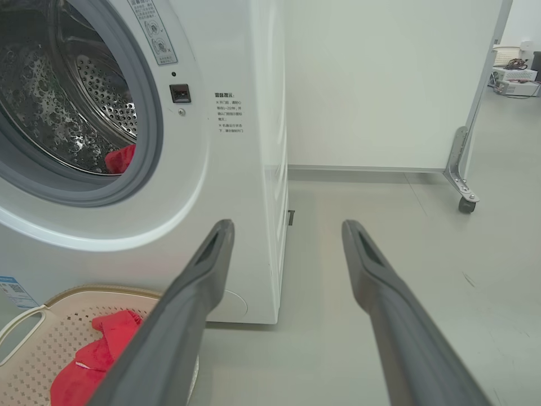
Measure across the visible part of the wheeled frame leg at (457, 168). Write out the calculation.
True size ≈ 25.4 cm
Edges: (453, 139), (465, 212)
Size in the image = sqrt((465 - 453)^2 + (212 - 139)^2) = 74 px
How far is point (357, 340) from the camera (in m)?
0.555
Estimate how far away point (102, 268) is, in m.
0.484
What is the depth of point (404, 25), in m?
0.742
